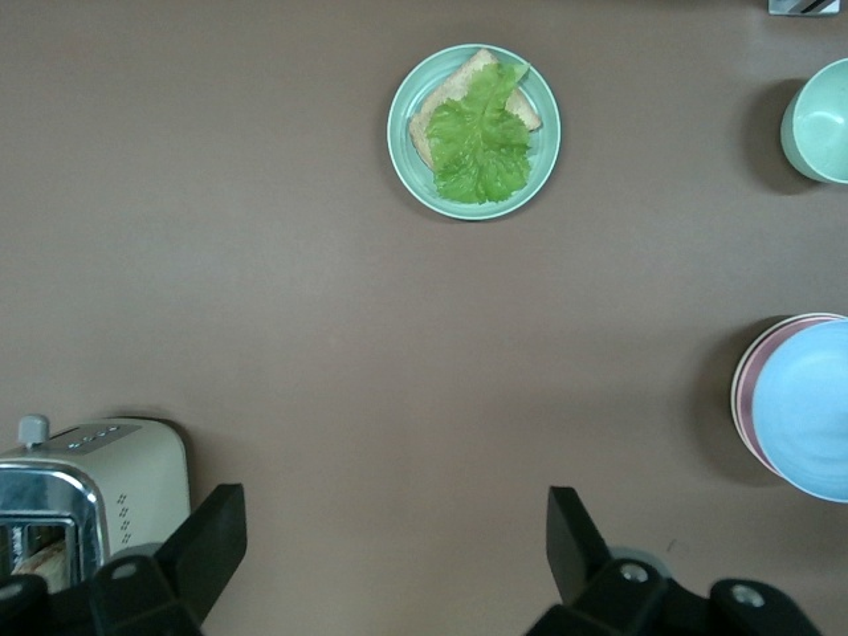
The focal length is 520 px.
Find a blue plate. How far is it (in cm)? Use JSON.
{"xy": [802, 384], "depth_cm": 61.2}
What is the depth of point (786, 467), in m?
0.595
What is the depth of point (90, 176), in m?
0.615
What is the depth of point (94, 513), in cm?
46.5
